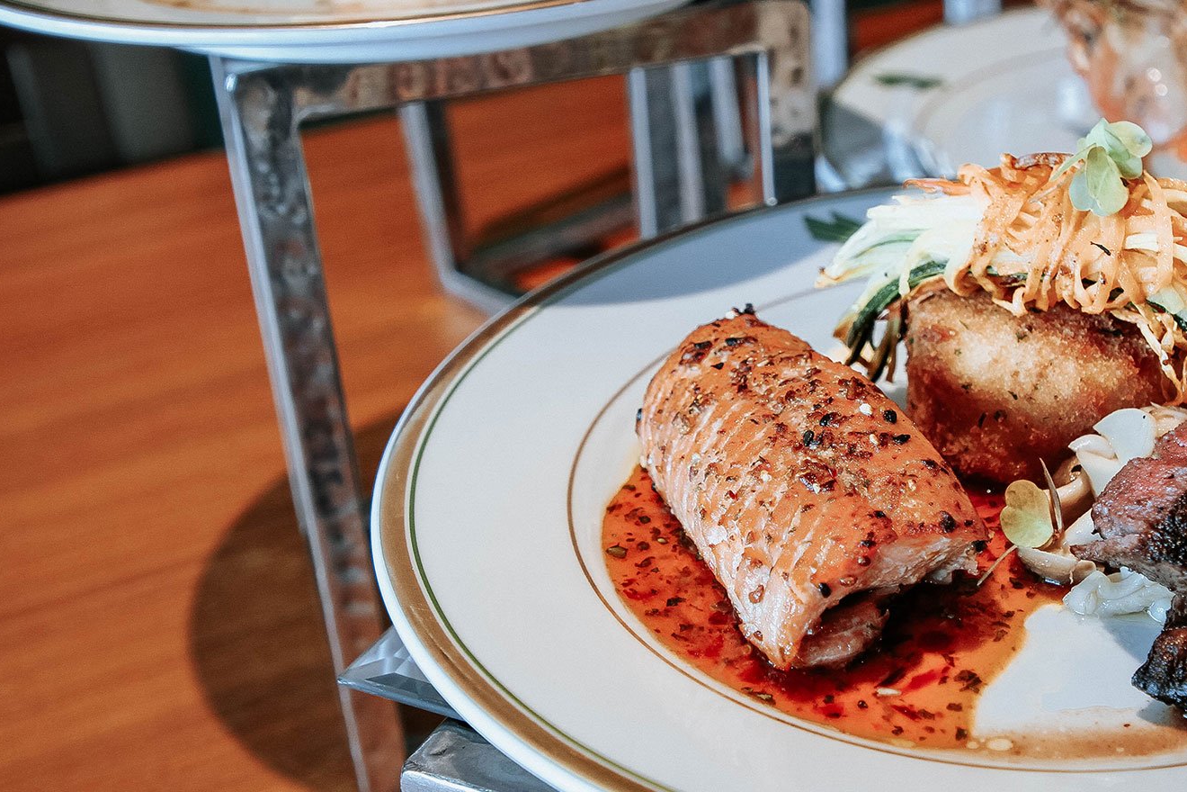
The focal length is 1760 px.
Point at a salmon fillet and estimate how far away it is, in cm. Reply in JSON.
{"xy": [801, 486], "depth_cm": 34.2}
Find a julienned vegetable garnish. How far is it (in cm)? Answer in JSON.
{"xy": [1087, 260], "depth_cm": 39.0}
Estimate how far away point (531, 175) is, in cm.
74.2
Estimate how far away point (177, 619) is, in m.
0.48
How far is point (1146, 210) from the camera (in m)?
0.39
